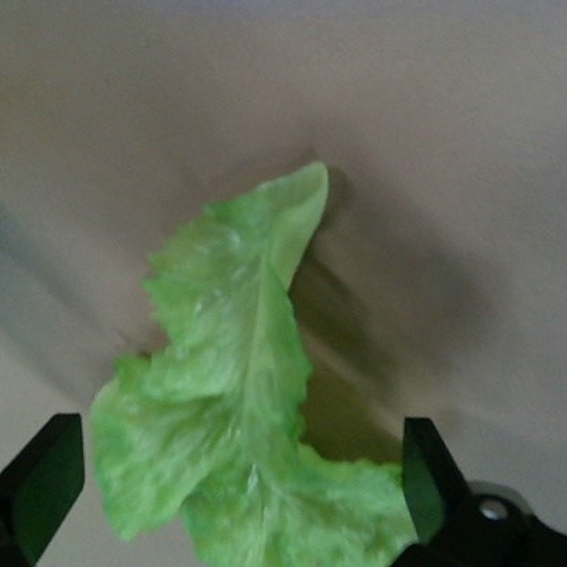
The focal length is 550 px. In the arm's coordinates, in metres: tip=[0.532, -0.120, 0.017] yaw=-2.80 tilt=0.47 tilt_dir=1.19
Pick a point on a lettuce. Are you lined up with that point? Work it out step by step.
Lettuce: pixel (240, 357)
Going straight down, the gripper lands at: (248, 429)
Gap right in the picture ≈ -0.003 m
Gap up in the picture ≈ 0.023 m
Picture right, in the arm's axes = (cos(yaw), sin(yaw)) = (cos(-2.80), sin(-2.80)) = (-0.942, -0.335)
Picture up, in the arm's axes = (-sin(yaw), cos(yaw)) = (0.335, -0.942)
Move = gap right × picture right + gap up × picture up = -0.003 × (-0.942, -0.335) + 0.023 × (0.335, -0.942) = (0.011, -0.021) m
Target = tip + move = (0.532, -0.120) + (0.011, -0.021) = (0.543, -0.141) m
Length of the move = √(0.011² + (-0.021)²) = 0.024 m
Lined up (within 0.02 m)? 0.024 ≥ 0.02, so no
